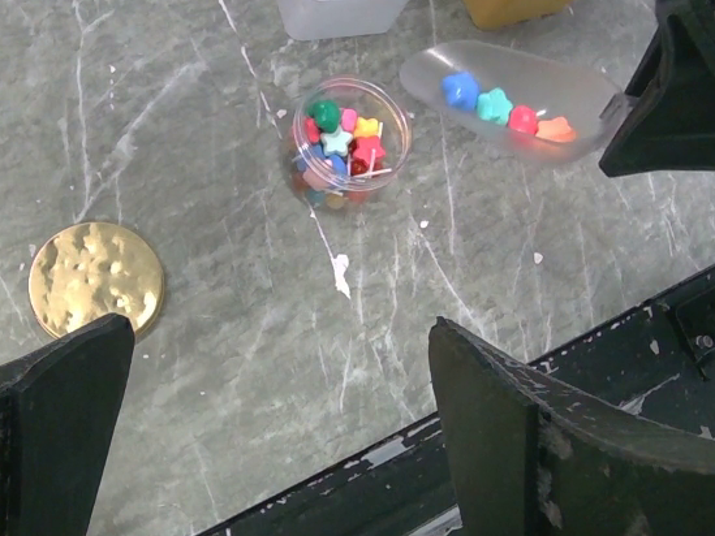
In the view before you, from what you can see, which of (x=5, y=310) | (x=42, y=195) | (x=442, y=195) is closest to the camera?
(x=5, y=310)

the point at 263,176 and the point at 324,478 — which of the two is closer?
the point at 324,478

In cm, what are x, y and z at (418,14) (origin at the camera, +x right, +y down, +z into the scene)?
(5.3, -22.5, 50.1)

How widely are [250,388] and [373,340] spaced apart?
0.097m

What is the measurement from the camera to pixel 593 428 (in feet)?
0.263

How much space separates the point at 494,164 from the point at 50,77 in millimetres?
357

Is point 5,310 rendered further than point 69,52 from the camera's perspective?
No

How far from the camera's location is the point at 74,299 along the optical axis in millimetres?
340

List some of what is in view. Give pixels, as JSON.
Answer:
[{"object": "clear rectangular tub", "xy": [336, 16]}, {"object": "small jar", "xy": [400, 126]}]

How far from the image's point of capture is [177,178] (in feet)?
1.286

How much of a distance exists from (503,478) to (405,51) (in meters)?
0.449

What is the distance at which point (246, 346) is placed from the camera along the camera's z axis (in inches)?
15.18

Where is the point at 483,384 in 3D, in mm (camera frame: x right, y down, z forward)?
(23, 22, 108)

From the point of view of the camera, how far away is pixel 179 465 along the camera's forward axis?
1.161 ft

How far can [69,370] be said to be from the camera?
0.104 m

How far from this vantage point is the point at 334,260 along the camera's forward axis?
0.422 metres

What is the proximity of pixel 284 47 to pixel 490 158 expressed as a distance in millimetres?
197

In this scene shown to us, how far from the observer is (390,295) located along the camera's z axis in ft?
1.419
